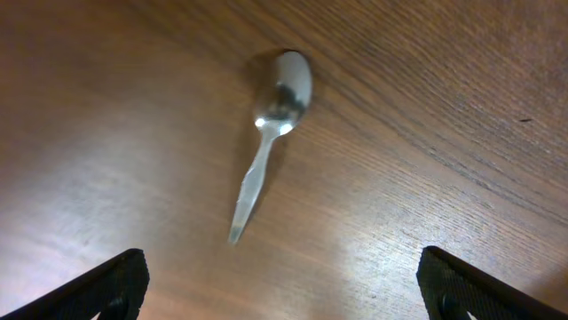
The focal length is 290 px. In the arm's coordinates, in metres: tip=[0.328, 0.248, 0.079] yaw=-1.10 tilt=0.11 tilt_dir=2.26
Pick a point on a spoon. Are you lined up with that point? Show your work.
Spoon: at (279, 114)
Where the gripper would land: (299, 152)
Error right in the picture ≈ -0.010 m
Error up in the picture ≈ 0.026 m
Picture right, in the arm's axes = (cos(yaw), sin(yaw)) = (cos(-1.10), sin(-1.10)) = (0.454, -0.891)
Picture up, in the arm's axes = (-sin(yaw), cos(yaw)) = (0.891, 0.454)
Move = error right × picture right + error up × picture up = -0.010 × (0.454, -0.891) + 0.026 × (0.891, 0.454) = (0.019, 0.021) m
New position = tip + move = (0.328, 0.248) + (0.019, 0.021) = (0.347, 0.269) m
Distance to move = √(0.019² + 0.021²) = 0.028 m
Lined up (within 0.02 m)? 0.028 ≥ 0.02, so no
